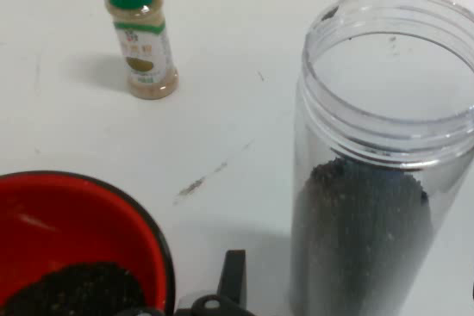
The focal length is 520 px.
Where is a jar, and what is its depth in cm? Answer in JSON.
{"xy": [402, 77], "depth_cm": 16.6}
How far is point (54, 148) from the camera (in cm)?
37.2
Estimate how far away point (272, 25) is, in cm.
44.4
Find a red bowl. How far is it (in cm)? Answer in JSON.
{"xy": [62, 219], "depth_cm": 29.3}
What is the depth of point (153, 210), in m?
0.342
